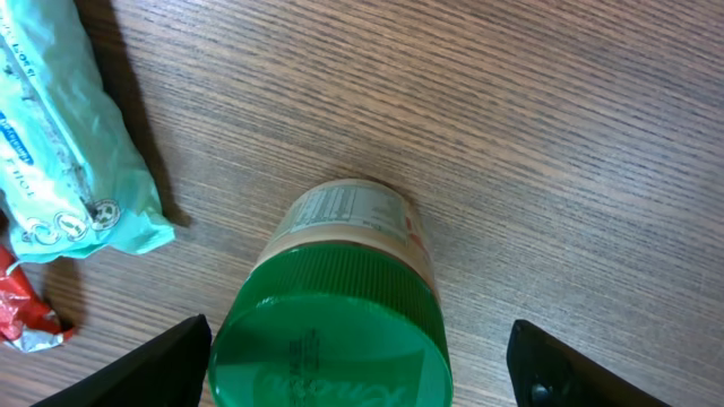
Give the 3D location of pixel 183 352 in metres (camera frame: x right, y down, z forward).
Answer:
(-0.039, 0.033, 0.081)

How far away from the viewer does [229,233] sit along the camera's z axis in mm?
176

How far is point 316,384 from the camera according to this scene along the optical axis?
89mm

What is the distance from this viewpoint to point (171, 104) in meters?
0.155

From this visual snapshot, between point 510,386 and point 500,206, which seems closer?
point 500,206

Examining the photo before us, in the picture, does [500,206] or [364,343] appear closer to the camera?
[364,343]

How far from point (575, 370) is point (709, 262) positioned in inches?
6.04

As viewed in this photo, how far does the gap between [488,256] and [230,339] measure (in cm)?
12.5

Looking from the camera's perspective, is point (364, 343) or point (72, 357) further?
point (72, 357)

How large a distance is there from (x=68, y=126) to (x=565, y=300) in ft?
0.739

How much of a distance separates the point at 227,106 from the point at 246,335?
0.102m

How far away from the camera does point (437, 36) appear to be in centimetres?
13.7

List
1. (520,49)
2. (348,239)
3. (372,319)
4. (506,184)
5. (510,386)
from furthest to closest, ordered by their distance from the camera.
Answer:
(510,386) > (506,184) > (520,49) > (348,239) > (372,319)

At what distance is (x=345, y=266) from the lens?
0.312ft

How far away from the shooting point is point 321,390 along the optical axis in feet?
0.293

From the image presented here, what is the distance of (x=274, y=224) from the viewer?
17.3cm

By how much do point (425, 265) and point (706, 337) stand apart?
0.165m

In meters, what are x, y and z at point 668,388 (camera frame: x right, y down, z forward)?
(0.164, 0.099, 0.193)

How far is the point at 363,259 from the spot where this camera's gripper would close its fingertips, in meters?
0.020

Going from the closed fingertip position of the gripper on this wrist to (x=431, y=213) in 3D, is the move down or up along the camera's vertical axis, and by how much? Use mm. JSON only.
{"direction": "up", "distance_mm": 30}

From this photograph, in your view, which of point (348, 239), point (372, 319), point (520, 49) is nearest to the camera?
point (372, 319)

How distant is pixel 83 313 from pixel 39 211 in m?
0.087

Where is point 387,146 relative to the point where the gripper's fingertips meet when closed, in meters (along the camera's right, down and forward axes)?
(0.012, -0.058, 0.060)

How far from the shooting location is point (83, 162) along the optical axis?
140mm

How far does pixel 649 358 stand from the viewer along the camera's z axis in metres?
0.186

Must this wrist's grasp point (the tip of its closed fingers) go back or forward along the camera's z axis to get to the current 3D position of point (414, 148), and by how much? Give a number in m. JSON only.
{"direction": "forward", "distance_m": 0.059}

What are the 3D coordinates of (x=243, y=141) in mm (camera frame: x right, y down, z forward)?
(-50, -26, 158)
